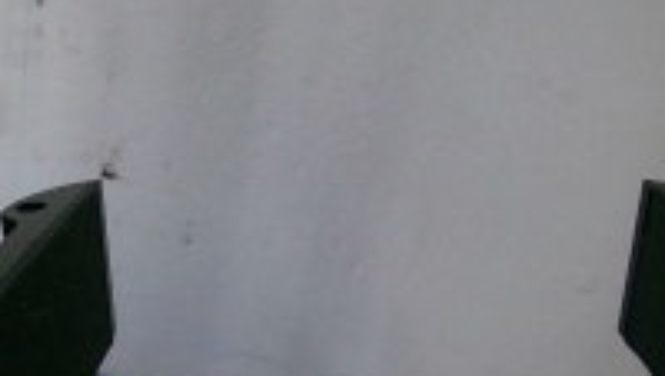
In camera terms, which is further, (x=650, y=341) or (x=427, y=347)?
(x=427, y=347)

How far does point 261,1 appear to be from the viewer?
286mm

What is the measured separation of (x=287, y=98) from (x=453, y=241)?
8.7 cm

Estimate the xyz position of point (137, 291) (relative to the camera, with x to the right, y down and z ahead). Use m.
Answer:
(-0.081, 0.043, 0.295)

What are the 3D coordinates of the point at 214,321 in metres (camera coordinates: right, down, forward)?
(-0.049, 0.055, 0.294)

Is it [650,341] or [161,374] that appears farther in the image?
[161,374]

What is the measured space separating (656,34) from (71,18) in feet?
0.754

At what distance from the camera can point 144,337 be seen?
296 millimetres

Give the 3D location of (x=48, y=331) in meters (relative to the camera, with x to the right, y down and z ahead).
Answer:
(-0.034, 0.017, 0.084)

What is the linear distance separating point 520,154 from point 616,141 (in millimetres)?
37

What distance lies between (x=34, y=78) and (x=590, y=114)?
0.223 meters

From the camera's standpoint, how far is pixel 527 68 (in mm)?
282

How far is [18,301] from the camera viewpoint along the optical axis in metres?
0.076

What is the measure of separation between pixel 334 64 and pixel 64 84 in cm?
11.1

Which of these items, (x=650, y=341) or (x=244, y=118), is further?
(x=244, y=118)

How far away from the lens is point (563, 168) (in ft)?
0.928

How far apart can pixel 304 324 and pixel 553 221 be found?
0.107 m

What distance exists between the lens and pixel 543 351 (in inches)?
11.28

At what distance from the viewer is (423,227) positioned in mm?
287

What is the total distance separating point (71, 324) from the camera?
91mm

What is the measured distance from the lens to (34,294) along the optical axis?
0.265ft
